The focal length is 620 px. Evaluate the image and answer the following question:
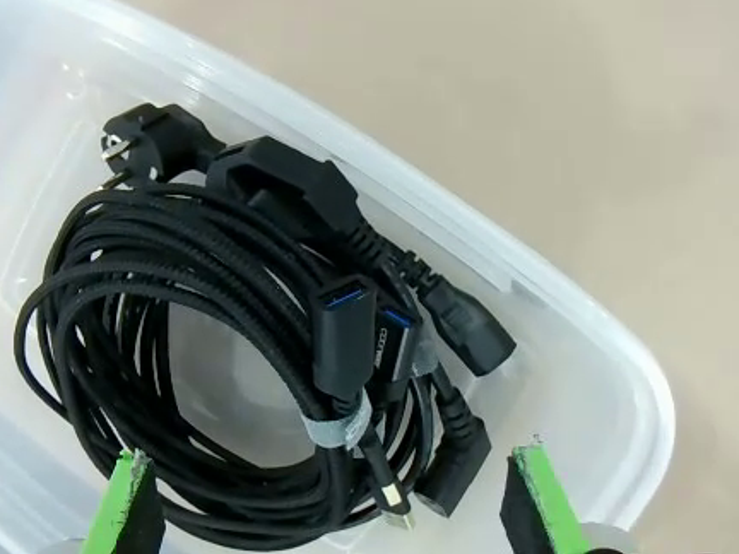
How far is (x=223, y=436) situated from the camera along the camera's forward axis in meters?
0.302

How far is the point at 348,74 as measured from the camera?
286mm

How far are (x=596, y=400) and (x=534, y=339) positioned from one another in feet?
0.148

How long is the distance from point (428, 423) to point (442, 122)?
0.138m

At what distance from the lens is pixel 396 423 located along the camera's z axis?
232 millimetres

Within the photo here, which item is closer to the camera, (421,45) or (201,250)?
(201,250)

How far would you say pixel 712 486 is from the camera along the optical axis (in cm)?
28.2

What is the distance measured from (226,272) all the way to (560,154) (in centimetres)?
17.0

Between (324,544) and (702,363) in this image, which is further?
(324,544)

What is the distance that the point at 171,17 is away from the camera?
29.2 cm

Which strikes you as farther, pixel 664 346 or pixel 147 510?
pixel 664 346

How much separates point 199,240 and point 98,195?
0.162 feet

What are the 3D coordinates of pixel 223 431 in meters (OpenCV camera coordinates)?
(-0.074, 0.079, 0.302)

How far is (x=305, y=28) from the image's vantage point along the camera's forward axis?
28.6 centimetres

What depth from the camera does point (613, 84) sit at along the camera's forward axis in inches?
10.77

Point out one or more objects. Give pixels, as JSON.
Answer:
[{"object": "pale tie", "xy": [336, 431]}, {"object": "cables", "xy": [276, 354]}]

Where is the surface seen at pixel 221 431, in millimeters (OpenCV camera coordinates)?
(-75, 79, 302)

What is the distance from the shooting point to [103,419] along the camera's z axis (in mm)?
243
